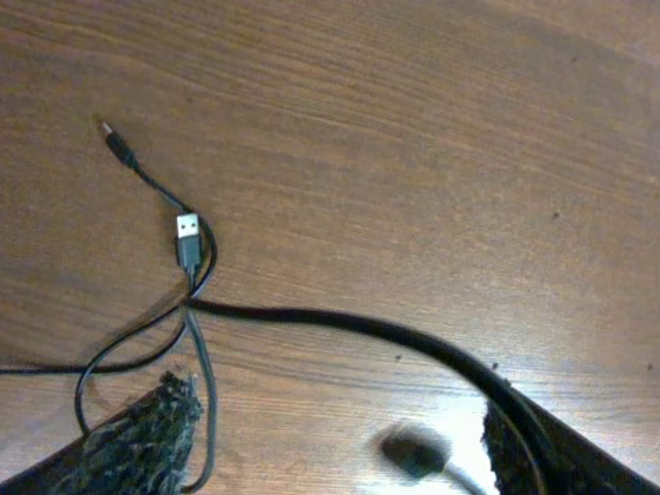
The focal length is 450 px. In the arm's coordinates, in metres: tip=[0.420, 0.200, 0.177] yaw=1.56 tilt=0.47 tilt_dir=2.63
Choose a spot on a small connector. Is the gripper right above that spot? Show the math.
Small connector: pixel (187, 220)
Spot straight below the gripper: (276, 289)
Gap right in the image ~ -0.050 m
Gap up in the image ~ 0.041 m
Image right, in the arm's axes = (cos(yaw), sin(yaw)) = (cos(1.56), sin(1.56)) = (0.011, 1.000)
Image up, in the arm's axes = (-sin(yaw), cos(yaw)) = (-1.000, 0.011)
Move = gap right * image right + gap up * image up = -0.050 * (0.011, 1.000) + 0.041 * (-1.000, 0.011) = (-0.042, -0.050) m
New position = tip + move = (0.420, 0.200) + (-0.042, -0.050) = (0.378, 0.150) m
Length of the move = sqrt((-0.042)**2 + (-0.050)**2) = 0.065 m
Lined up (within 0.02 m)? 0.065 >= 0.02, so no
